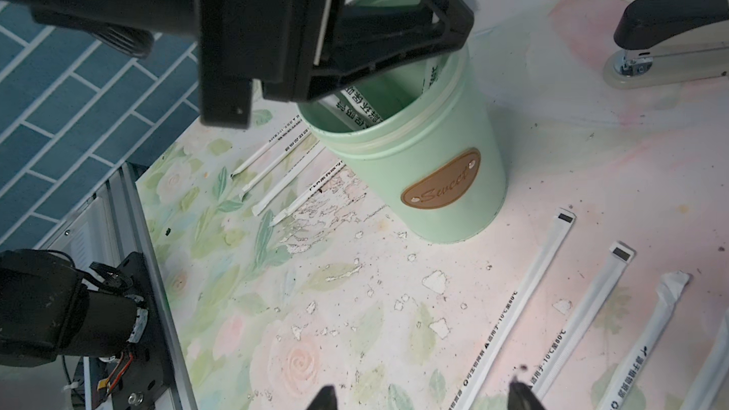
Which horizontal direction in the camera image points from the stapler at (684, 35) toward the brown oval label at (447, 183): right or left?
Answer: left
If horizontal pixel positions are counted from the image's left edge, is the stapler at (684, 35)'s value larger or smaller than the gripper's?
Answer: larger
